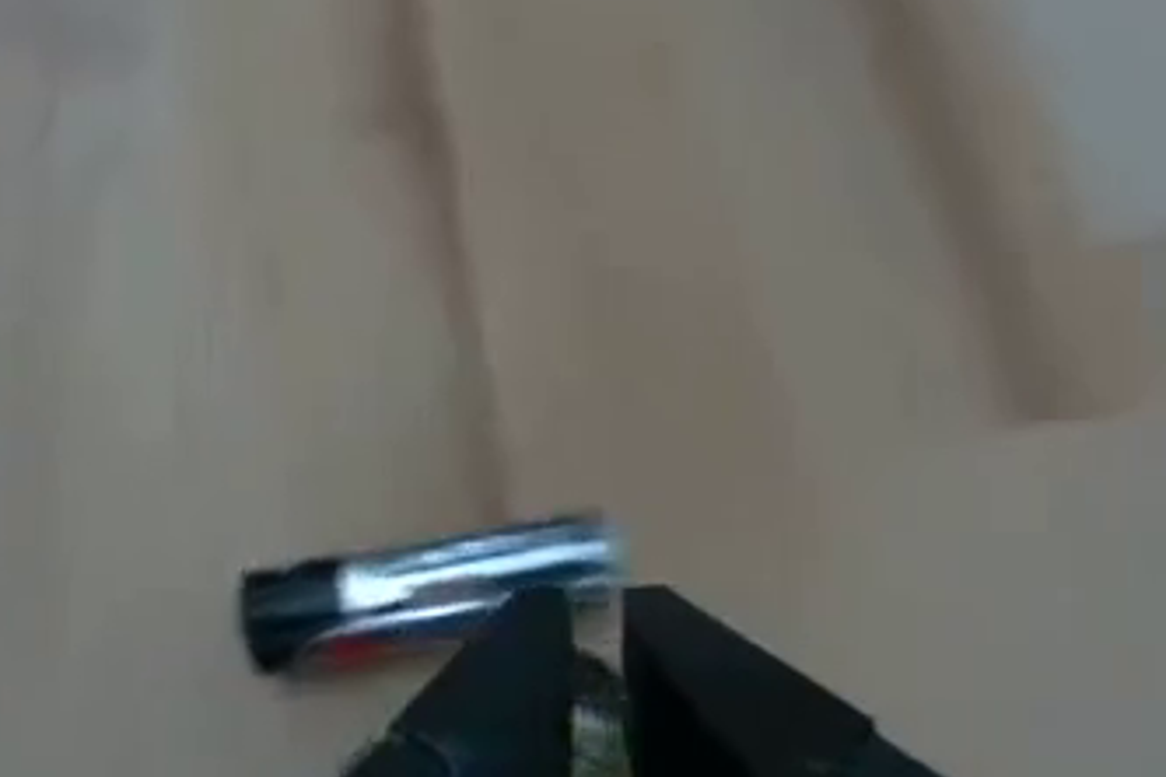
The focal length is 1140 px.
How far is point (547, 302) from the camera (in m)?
0.172
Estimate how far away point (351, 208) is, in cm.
18.3
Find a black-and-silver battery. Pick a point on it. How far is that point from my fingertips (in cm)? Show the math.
Where the fingertips would meet: pixel (586, 635), depth ≈ 10.9 cm
Black-and-silver battery: pixel (355, 607), depth ≈ 14.3 cm
Ahead = object depth − fingertip depth = 14.3 − 10.9 = 3.4 cm
Right of the fingertips ≈ -2.6 cm
Down from the fingertips ≈ 0.2 cm
Distance = √(ahead² + right² + down²) = √(3.4² + (-2.6)² + 0.2²) = 4.3 cm
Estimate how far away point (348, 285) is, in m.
0.177
